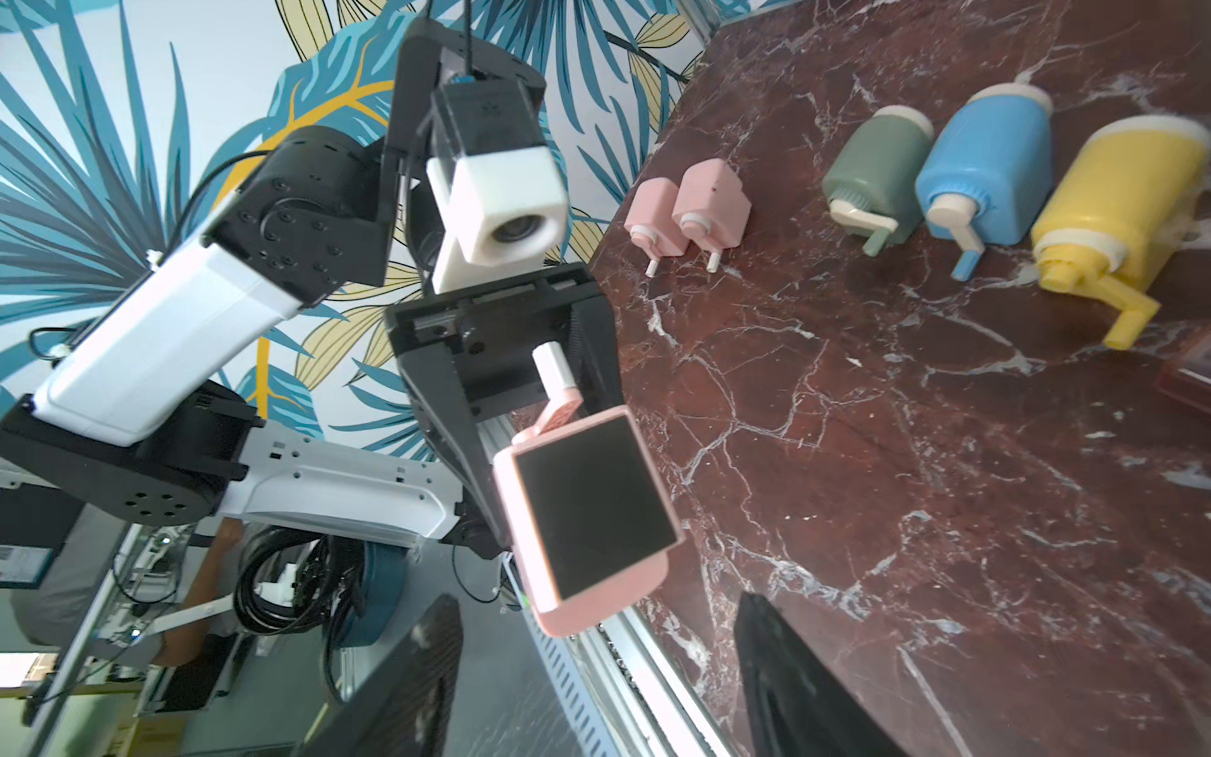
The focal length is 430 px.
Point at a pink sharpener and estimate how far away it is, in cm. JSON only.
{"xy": [713, 206], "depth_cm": 46.0}
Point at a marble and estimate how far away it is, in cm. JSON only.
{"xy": [935, 471], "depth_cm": 30.2}
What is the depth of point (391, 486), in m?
0.41
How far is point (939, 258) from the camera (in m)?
0.35
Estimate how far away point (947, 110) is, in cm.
38.4
